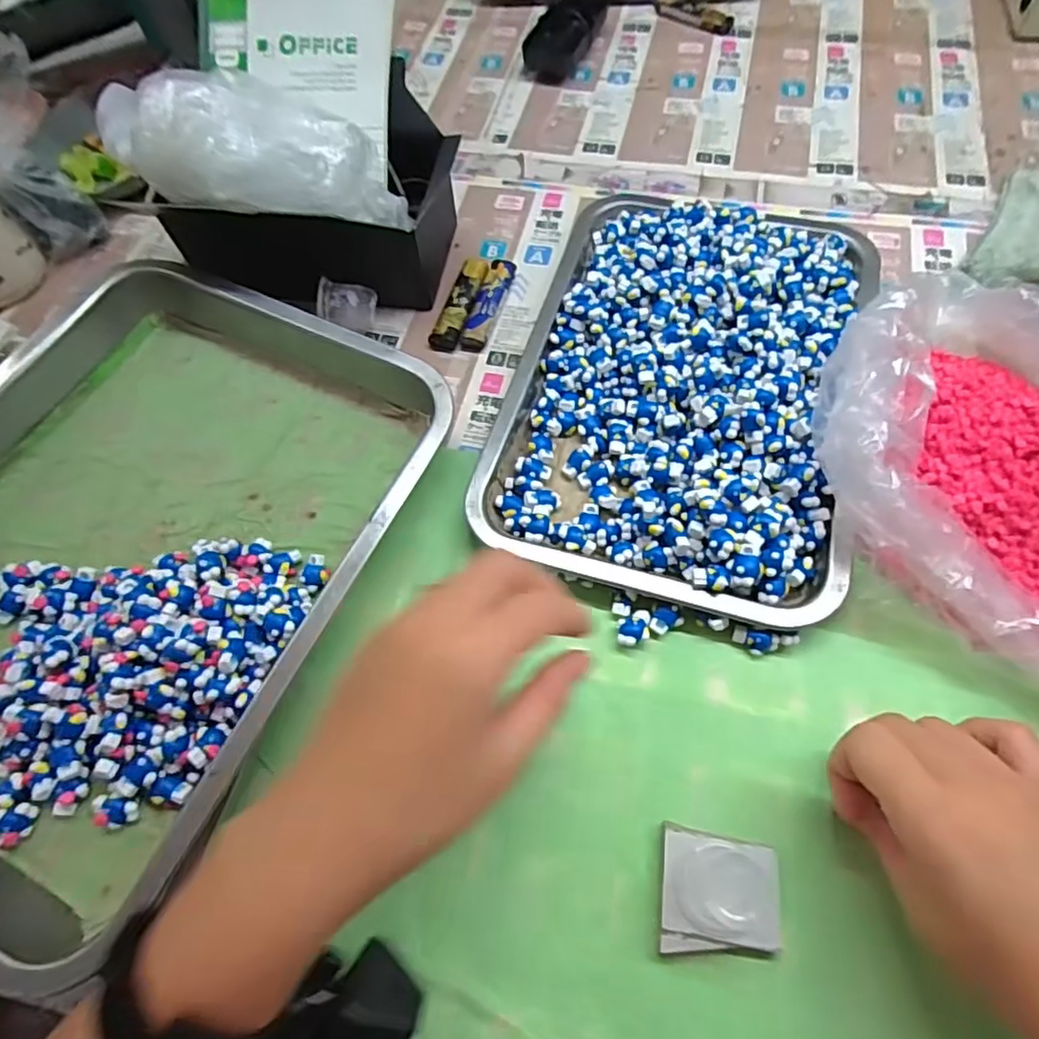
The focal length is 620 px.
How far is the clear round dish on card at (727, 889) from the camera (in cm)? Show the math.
Endpoints: (668, 823), (668, 955)
Physical span ≈ 5.8 cm
Span in the image = 955 - 823 = 132 px
Distance = focal length × physical span / span in the image = 620 × 5.8 / 132 = 27.2 cm
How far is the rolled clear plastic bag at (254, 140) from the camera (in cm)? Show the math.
Endpoints: (98, 129), (382, 160)
Physical span ≈ 18.2 cm
Span in the image = √((382 - 98)² + (160 - 129)²) = 286 px
Distance = focal length × physical span / span in the image = 620 × 18.2 / 286 = 39.5 cm
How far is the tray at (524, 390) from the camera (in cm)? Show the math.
Endpoints: (783, 216), (684, 609)
Physical span ≈ 25.7 cm
Span in the image = √((783 - 684)² + (609 - 216)²) = 405 px
Distance = focal length × physical span / span in the image = 620 × 25.7 / 405 = 39.3 cm
